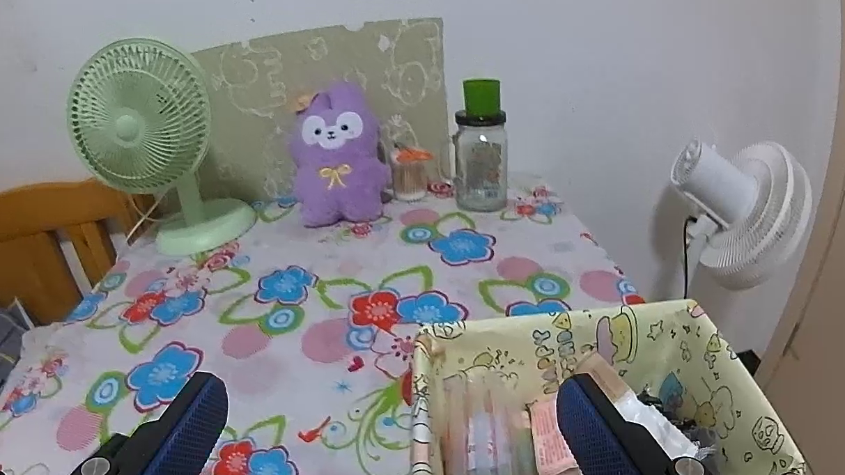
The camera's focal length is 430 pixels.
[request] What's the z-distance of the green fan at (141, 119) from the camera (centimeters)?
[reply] Roughly 44.6cm.
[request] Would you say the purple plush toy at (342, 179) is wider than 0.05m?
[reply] yes
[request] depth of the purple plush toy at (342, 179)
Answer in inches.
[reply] Looks like 23.5in.
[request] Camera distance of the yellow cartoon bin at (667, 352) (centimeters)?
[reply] About 25.7cm.
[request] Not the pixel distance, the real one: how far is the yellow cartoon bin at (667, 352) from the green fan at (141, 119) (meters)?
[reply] About 0.590m apart.
